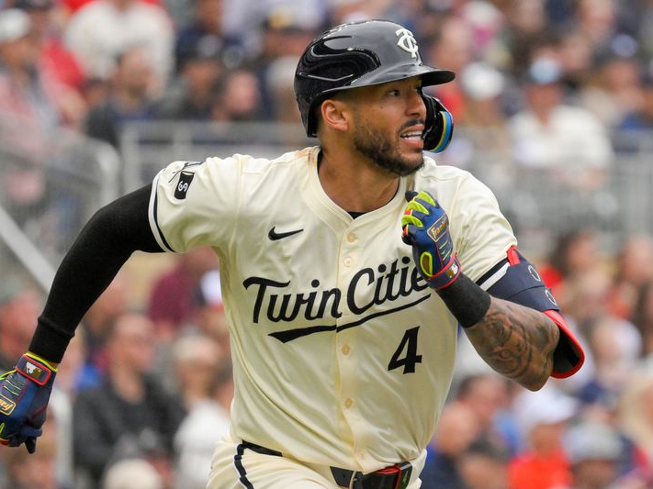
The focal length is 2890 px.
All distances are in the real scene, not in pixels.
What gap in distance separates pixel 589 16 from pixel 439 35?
4.16 metres

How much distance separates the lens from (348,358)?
9180mm

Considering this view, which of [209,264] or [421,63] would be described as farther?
[209,264]

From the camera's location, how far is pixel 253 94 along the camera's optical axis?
2200 cm

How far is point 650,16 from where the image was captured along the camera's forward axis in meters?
28.6

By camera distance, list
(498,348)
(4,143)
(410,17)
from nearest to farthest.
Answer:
(498,348), (4,143), (410,17)

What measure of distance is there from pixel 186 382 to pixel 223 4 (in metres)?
7.76

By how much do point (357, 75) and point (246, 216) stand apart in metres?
0.58

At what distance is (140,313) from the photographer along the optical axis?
60.1ft

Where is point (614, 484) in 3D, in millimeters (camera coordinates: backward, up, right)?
(-17651, -1471, 1763)

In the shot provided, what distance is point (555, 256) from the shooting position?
2121 centimetres

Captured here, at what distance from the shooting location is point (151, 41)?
22.5 metres

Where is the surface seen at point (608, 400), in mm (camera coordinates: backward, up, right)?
(-19104, -1033, 1865)

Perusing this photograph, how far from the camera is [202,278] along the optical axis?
19143mm

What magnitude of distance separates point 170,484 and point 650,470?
11.2 feet

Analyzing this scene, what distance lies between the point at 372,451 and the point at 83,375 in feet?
26.1

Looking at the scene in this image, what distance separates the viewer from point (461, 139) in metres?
22.1

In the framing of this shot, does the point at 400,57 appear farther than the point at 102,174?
No

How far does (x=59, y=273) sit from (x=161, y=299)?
948cm

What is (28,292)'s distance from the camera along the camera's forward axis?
16630 mm

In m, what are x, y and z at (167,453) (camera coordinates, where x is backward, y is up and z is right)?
(-16.55, -1.20, -0.91)

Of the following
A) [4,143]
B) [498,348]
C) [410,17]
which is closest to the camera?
[498,348]
